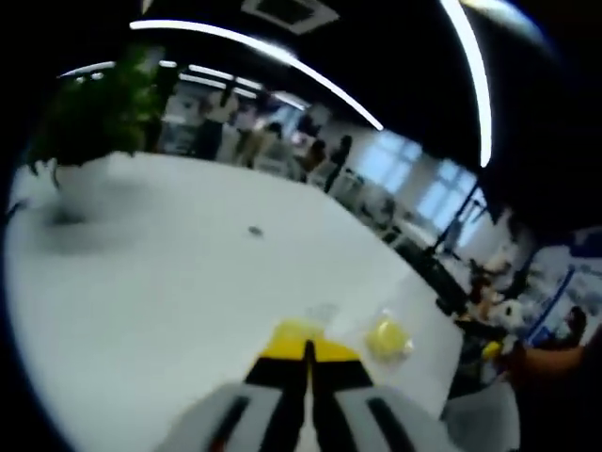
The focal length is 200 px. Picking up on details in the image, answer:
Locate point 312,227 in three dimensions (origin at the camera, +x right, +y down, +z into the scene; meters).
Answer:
(0.010, -0.057, 0.679)

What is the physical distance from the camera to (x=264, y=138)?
7.364 feet

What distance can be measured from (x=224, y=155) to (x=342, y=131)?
3.914 m

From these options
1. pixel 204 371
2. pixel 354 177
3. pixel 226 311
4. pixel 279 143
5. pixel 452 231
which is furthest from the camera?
pixel 354 177

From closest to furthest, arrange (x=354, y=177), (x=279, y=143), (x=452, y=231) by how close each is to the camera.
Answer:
1. (x=452, y=231)
2. (x=279, y=143)
3. (x=354, y=177)

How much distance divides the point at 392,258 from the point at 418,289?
19.2 cm

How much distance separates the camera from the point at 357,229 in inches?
36.25

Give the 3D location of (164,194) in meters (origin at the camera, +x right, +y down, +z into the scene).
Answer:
(-0.388, -0.132, 0.409)

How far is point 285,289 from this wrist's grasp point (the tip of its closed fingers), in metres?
0.249

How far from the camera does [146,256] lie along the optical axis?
250 millimetres

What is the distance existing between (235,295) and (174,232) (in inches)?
7.56

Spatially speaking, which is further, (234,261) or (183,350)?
(234,261)

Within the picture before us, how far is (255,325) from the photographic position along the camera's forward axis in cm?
27.0

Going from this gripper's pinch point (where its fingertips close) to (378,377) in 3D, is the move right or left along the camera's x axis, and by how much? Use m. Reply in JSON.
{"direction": "right", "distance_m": 0.123}

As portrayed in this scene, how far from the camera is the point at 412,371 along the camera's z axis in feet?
1.009

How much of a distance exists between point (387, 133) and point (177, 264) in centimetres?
536.3

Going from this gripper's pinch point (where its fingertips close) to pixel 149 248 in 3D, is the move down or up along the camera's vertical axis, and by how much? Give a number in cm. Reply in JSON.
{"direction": "up", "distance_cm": 4.3}

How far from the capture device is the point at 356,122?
4.793 metres

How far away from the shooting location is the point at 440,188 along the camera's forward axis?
346.5 cm

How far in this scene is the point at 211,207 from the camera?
473 millimetres

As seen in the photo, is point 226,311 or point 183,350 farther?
point 226,311

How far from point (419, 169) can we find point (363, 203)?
5.319 ft

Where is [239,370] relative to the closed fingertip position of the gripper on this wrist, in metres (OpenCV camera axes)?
(-0.086, 0.108, 0.075)

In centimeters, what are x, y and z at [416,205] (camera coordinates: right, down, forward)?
(234.8, -84.3, 386.2)

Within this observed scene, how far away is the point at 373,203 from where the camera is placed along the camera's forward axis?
4.495 meters

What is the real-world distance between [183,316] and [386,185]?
480.9 cm
